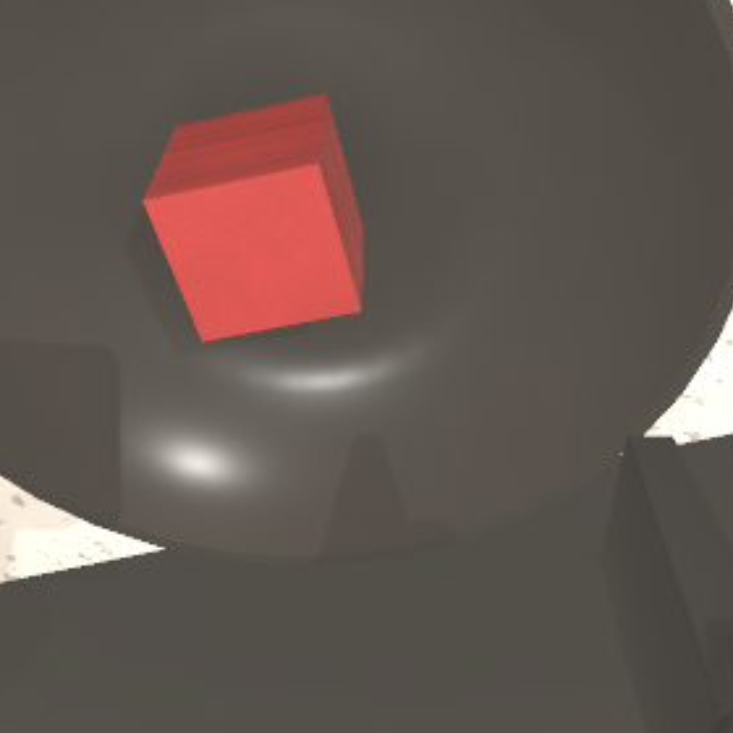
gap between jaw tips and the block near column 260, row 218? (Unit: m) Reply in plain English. The distance separating the block near column 260, row 218 from the fingertips is 0.056 meters.
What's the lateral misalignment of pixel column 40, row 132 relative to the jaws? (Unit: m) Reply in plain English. To line the gripper up with pixel column 40, row 132, it needs to move 0.046 meters left.
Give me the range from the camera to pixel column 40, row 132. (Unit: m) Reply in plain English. The camera is separated from pixel column 40, row 132 by 0.172 meters.
